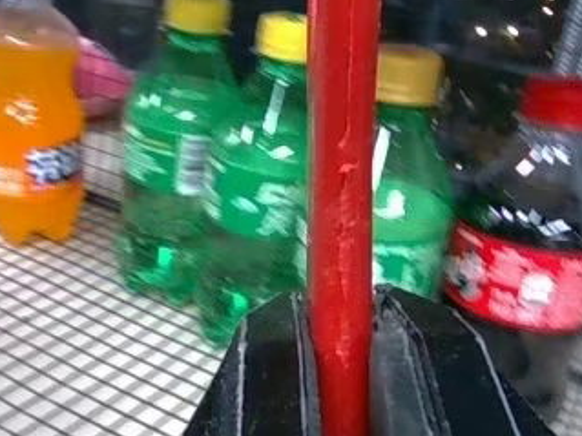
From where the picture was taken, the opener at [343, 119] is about 8.0 centimetres away.
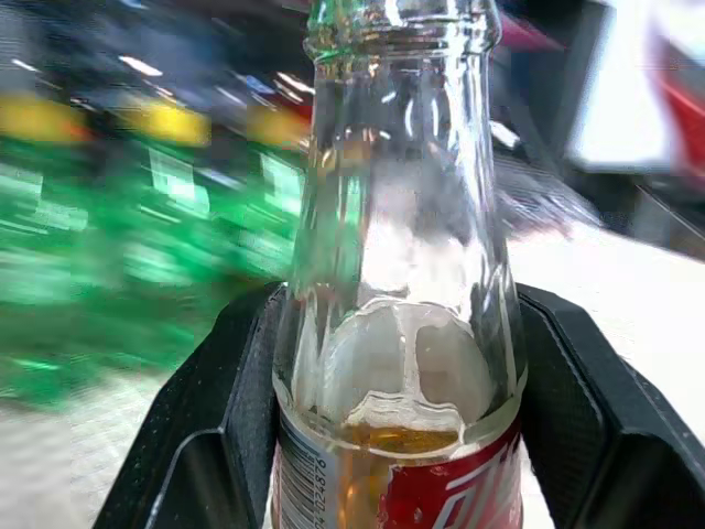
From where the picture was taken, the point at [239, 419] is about 6.3 centimetres away.
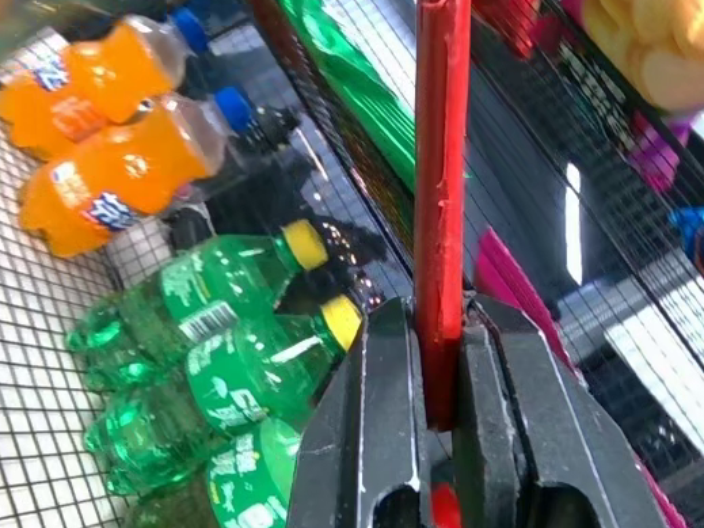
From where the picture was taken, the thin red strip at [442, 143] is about 7.4 centimetres away.
